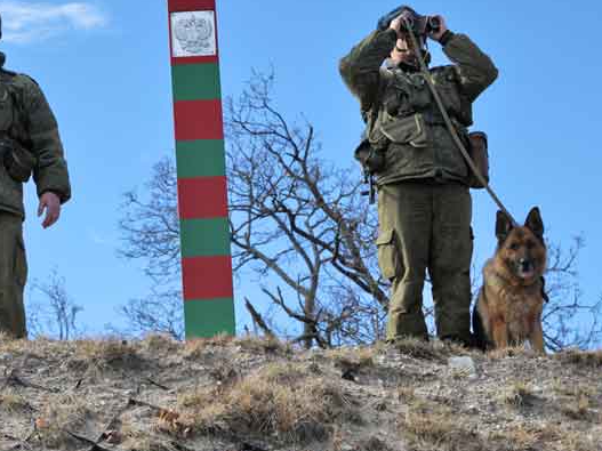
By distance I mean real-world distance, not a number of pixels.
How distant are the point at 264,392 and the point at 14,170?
2760 mm

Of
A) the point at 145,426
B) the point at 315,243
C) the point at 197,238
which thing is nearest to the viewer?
the point at 145,426

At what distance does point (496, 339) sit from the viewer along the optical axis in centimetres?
931

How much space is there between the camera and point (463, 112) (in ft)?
31.2

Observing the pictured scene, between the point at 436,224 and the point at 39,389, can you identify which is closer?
the point at 39,389

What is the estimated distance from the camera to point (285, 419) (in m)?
6.98

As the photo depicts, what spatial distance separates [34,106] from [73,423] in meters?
2.98

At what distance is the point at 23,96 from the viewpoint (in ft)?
29.9

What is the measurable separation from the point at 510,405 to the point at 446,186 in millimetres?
1989

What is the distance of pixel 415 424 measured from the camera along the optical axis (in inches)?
284

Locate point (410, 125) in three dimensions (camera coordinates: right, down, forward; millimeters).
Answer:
(754, -691, 9191)

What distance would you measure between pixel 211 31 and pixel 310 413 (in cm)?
328

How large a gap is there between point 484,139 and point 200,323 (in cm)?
242

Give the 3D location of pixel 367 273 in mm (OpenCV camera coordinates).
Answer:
(898, 651, 18152)

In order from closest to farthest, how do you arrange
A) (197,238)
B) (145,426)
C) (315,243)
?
1. (145,426)
2. (197,238)
3. (315,243)

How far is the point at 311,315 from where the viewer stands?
18.0m

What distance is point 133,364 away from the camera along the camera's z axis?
784 cm

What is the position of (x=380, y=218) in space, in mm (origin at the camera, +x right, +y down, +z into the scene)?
(560, -48, 9364)

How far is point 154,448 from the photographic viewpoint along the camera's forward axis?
6.68m

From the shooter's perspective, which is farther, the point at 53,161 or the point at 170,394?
the point at 53,161

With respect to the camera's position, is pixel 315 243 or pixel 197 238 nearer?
pixel 197 238

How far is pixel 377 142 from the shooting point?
9.21 m

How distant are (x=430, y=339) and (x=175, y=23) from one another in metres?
2.81
